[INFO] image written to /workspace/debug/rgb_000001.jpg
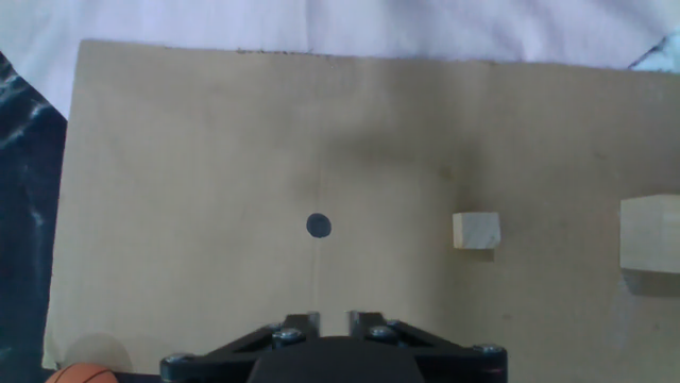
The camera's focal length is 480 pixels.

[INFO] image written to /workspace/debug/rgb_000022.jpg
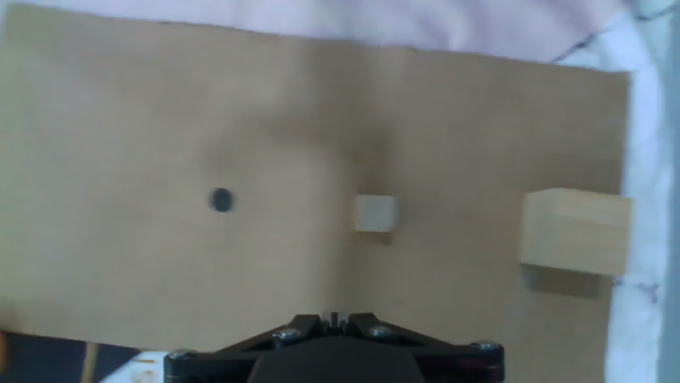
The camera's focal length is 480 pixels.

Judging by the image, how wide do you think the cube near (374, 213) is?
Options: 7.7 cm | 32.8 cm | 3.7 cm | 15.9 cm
3.7 cm
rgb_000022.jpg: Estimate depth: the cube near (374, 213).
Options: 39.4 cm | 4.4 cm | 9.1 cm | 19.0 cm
39.4 cm
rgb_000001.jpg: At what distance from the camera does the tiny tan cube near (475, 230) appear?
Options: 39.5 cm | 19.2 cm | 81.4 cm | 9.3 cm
39.5 cm
